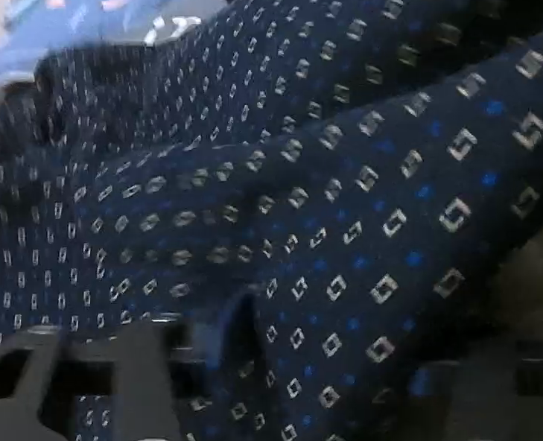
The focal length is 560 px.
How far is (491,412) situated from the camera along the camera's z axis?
0.07 meters

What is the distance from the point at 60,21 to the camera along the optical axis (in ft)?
2.86

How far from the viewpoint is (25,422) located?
6.8 cm

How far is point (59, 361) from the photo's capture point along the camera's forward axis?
90mm

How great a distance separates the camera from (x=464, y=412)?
69 millimetres
